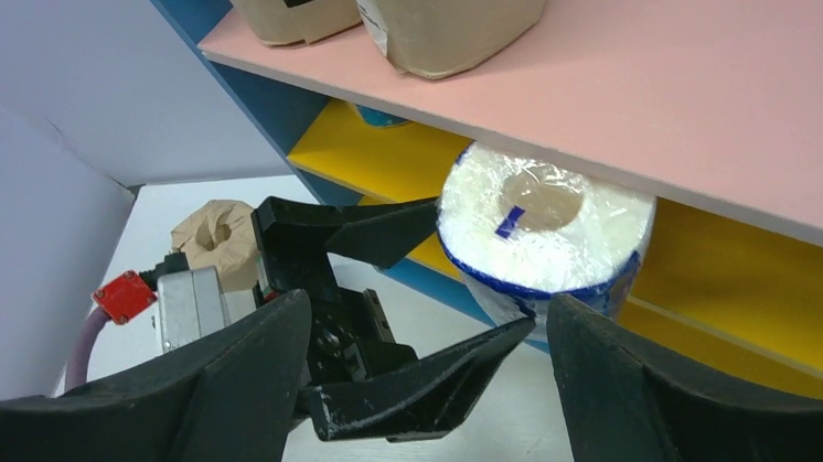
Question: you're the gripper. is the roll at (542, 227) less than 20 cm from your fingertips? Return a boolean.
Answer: True

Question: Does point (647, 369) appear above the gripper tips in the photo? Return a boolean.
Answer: False

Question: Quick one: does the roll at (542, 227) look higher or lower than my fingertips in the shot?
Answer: Higher

